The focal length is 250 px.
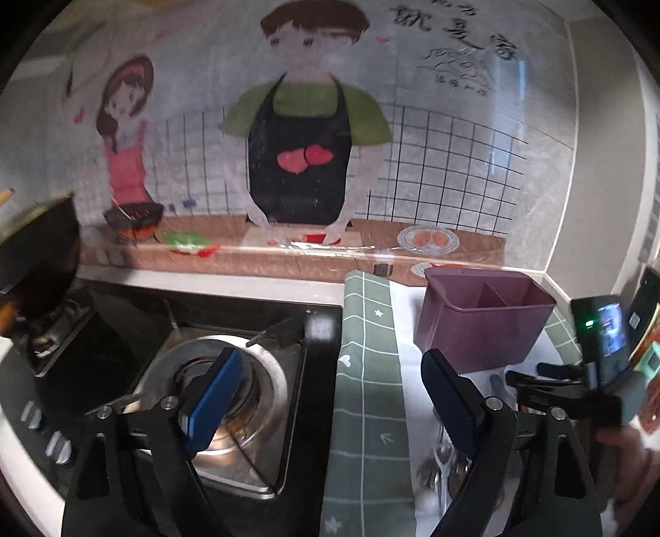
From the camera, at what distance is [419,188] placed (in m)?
0.376

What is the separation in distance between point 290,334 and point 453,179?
13.68 inches

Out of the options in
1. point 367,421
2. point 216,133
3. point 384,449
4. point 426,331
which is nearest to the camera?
point 384,449

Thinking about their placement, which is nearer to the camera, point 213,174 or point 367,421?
point 367,421

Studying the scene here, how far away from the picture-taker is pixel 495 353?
0.269m

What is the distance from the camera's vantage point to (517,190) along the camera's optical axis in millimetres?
352

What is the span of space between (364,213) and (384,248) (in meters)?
0.072

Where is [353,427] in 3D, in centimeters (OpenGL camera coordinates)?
(2.2, -14.6, -21.9)

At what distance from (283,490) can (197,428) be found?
16.5 cm

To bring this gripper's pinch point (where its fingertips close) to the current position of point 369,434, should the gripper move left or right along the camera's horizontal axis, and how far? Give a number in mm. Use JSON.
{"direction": "right", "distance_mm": 39}

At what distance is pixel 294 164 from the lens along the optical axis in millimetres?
369

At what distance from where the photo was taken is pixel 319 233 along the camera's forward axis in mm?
429

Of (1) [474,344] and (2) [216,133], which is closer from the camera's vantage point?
(1) [474,344]

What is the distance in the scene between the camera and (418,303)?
0.413m

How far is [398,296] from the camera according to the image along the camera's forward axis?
16.53 inches

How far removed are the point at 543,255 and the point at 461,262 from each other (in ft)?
0.727

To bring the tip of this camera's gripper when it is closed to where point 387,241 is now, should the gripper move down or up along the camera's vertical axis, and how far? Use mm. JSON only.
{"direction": "up", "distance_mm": 100}

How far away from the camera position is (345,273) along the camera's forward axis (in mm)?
451

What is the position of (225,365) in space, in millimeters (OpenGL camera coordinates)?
(-45, -37, -98)

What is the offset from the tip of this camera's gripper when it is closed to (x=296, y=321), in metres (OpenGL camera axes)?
(-0.040, -0.015, -0.163)

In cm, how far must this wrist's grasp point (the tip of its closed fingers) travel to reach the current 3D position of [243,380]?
15.0

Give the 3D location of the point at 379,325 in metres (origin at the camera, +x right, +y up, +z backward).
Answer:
(0.069, -0.066, -0.355)

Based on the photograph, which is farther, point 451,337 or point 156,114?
point 156,114

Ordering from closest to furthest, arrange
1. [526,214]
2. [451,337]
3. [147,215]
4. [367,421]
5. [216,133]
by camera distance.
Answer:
[367,421], [451,337], [216,133], [526,214], [147,215]

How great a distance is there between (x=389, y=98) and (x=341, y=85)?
0.074m

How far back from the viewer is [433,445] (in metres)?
0.205

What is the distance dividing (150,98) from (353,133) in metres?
0.397
